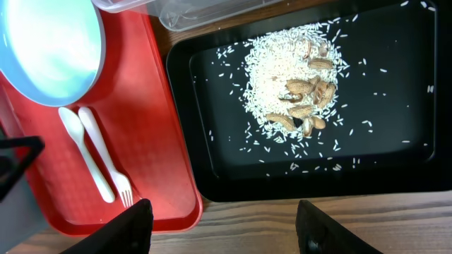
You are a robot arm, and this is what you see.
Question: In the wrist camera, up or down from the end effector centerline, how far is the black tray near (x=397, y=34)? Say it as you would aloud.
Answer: six centimetres up

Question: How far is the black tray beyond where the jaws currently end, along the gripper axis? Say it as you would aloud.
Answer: seventeen centimetres

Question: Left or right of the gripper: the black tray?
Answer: right

